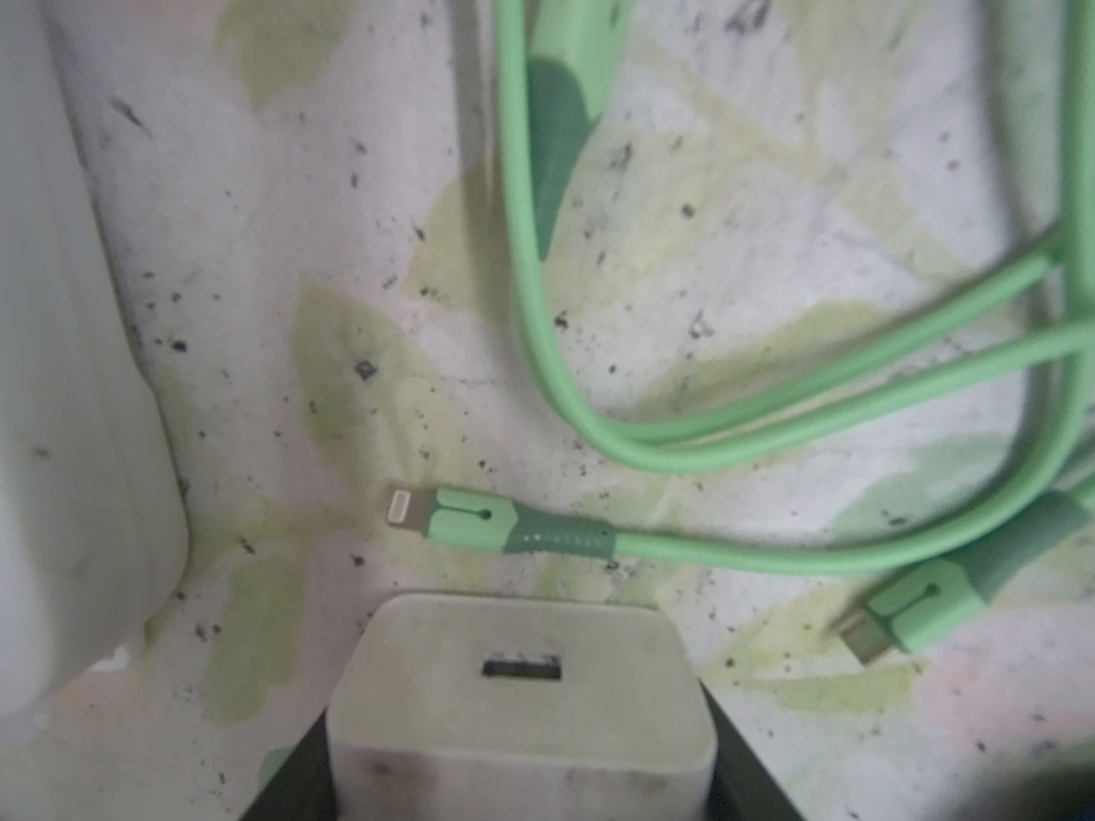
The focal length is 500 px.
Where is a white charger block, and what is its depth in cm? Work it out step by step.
Position in the image: (520, 727)
Edges: (328, 737), (715, 737)
Apparent size = 715 - 328 = 387 px
Real size ≈ 5.2 cm
Distance from the camera = focal length · real size / apparent size = 500 · 5.2 / 387 = 6.7 cm
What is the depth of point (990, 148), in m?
0.067
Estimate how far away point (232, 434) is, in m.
0.091
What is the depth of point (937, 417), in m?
0.077
